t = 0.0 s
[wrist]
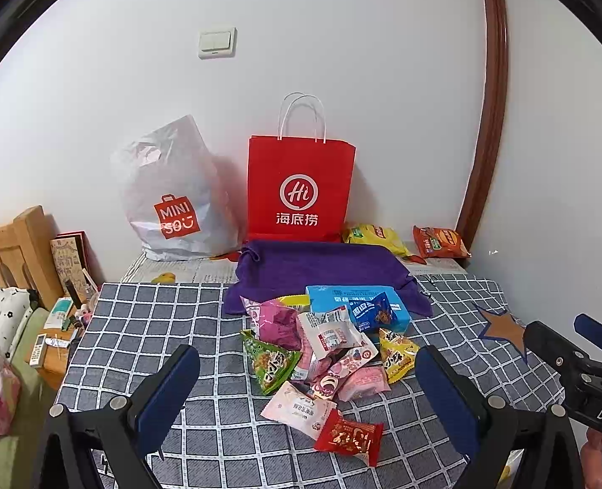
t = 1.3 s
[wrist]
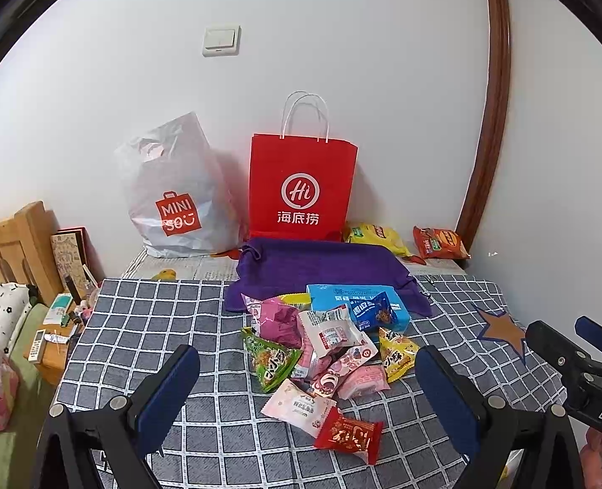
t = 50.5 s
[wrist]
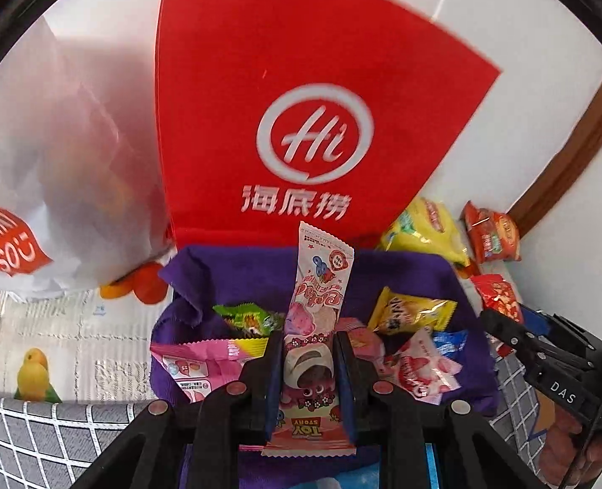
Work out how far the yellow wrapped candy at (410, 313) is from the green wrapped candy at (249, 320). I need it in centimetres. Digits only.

15

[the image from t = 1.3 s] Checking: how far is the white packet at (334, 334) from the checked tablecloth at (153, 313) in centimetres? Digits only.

30

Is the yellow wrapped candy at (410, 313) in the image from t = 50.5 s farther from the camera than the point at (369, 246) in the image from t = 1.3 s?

No.

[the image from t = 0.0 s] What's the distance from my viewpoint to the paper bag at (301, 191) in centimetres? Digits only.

57

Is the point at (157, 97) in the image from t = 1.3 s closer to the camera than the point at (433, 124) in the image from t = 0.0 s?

Yes.

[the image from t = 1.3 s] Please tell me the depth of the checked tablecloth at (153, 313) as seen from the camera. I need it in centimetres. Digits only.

38

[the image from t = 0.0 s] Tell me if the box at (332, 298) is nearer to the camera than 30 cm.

No.

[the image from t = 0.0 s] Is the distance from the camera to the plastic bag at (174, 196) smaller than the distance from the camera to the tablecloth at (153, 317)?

No.

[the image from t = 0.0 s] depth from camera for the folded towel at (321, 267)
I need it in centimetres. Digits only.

57

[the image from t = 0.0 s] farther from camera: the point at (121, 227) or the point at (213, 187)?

point at (121, 227)

